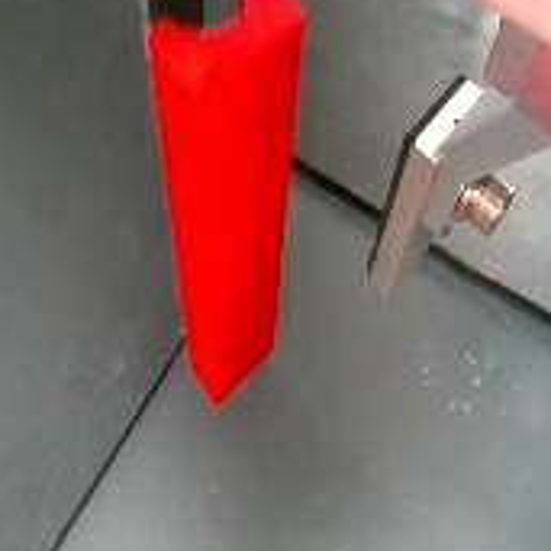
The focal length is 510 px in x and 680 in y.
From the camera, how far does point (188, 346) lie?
23.9 centimetres

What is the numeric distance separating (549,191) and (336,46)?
126 millimetres

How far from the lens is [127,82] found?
0.230 m

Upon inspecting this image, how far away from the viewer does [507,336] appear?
0.273 m

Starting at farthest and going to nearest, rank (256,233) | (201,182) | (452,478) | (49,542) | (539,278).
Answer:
(539,278)
(452,478)
(49,542)
(256,233)
(201,182)

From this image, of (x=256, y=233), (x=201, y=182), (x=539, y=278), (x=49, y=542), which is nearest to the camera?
(x=201, y=182)

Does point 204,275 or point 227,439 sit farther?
point 227,439

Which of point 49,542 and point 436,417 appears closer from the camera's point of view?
point 49,542

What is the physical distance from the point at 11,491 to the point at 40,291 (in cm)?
6.0

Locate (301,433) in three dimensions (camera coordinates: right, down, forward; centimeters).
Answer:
(1.2, 5.6, 24.4)

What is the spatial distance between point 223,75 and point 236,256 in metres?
0.063

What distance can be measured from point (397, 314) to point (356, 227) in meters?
0.046

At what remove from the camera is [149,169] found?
0.782ft

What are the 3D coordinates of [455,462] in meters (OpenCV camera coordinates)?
(0.083, 0.065, 0.243)

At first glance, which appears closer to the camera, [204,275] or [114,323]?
[204,275]

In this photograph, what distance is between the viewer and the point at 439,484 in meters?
0.239

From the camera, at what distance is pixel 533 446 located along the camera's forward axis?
0.818 feet

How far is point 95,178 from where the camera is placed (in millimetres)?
219

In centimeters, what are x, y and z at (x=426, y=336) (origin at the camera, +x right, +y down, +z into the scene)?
(7.8, 2.4, 27.0)

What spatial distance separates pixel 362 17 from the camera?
0.284 metres

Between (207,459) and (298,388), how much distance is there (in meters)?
0.051

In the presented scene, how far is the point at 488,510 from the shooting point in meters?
0.236
